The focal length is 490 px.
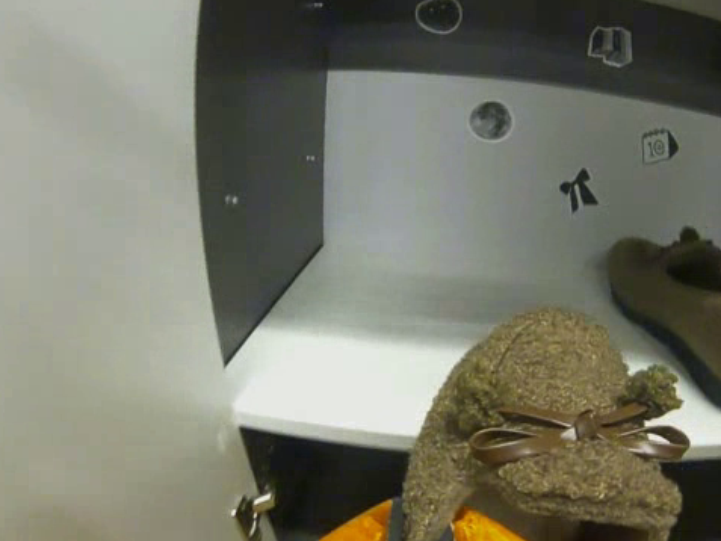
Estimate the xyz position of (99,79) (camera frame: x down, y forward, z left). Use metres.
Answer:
(-0.077, 0.141, 0.096)

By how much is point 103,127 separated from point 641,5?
468mm

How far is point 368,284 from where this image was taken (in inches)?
16.56

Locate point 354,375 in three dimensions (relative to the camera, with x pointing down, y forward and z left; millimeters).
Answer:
(75, 299, 5)

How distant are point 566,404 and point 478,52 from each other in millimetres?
389

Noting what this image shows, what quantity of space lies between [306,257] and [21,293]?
32.1 cm

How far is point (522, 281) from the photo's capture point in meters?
0.471

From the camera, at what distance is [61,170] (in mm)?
135

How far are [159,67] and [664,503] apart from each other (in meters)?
0.247

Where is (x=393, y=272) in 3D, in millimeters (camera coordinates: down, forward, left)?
(2, 455, -31)

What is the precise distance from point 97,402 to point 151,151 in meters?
0.114

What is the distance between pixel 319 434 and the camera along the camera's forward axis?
0.253 meters

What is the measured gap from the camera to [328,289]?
0.407 m

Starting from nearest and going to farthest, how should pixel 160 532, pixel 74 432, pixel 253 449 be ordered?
pixel 74 432
pixel 160 532
pixel 253 449

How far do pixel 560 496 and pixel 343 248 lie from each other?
0.405m

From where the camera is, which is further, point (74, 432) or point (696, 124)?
point (696, 124)

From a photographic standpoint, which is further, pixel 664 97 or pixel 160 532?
pixel 664 97

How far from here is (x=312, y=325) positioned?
0.352 metres

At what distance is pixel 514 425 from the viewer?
0.125 meters

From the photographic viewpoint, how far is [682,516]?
0.341m

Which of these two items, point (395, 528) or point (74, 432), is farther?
point (74, 432)

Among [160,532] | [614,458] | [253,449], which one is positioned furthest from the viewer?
[253,449]

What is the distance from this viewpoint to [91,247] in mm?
156
